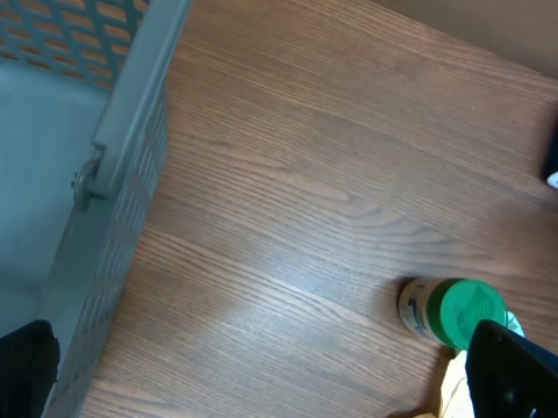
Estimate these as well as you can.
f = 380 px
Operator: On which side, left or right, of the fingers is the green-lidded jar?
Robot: Right.
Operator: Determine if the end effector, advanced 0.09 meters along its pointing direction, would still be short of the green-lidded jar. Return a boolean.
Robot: True
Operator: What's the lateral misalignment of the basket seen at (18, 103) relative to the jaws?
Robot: Left by 0.253 meters.
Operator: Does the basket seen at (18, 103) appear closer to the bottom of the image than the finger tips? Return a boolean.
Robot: False.
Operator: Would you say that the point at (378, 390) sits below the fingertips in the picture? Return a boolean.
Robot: True.
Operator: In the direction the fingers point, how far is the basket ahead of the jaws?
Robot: 0.358 meters.
